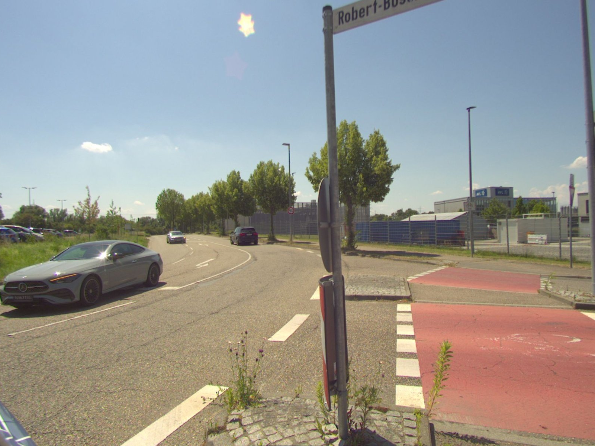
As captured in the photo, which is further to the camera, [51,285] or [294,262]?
[294,262]

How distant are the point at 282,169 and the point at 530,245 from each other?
910 inches

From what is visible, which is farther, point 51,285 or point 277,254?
point 277,254

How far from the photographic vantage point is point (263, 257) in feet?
70.1

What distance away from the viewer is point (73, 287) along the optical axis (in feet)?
25.9

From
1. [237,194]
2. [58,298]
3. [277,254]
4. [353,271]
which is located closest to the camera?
[58,298]

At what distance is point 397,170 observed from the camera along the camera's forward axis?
70.7ft

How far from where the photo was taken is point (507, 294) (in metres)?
7.71

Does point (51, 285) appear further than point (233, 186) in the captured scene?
No

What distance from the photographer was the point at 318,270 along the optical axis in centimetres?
1393

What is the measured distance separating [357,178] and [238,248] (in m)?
14.1

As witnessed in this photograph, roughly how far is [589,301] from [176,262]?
18253 millimetres

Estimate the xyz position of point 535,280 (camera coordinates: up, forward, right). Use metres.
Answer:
(-1.63, 11.00, 6.90)

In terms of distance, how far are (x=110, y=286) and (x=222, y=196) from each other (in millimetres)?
41571

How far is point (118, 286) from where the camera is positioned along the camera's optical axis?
9.36 m

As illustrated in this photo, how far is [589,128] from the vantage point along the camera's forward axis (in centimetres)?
666

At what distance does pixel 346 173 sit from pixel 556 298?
13827mm

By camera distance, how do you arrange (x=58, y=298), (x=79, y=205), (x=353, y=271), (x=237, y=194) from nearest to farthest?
(x=58, y=298)
(x=353, y=271)
(x=79, y=205)
(x=237, y=194)

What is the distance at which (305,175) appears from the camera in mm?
23128

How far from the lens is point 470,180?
19605mm

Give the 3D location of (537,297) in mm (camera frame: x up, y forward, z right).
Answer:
(-1385, 7248, 4603)

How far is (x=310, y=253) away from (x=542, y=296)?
16176 mm

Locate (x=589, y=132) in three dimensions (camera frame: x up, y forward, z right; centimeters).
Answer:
(157, 673, 518)
